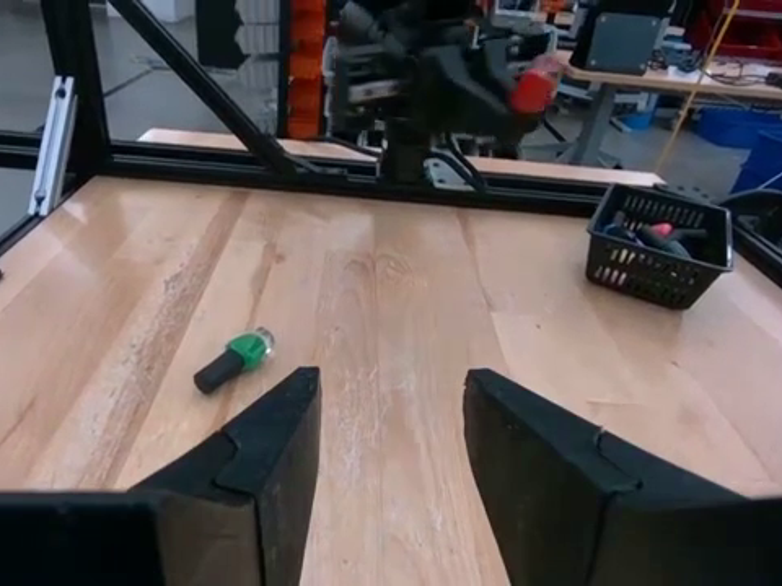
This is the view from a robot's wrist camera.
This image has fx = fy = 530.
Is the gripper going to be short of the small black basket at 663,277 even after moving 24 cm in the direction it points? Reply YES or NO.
YES

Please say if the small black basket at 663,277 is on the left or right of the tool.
right

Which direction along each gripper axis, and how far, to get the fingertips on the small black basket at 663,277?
26.1 cm to the right, 8.4 cm down, 32.4 cm forward

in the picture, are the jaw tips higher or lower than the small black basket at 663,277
lower

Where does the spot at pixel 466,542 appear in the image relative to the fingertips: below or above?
below

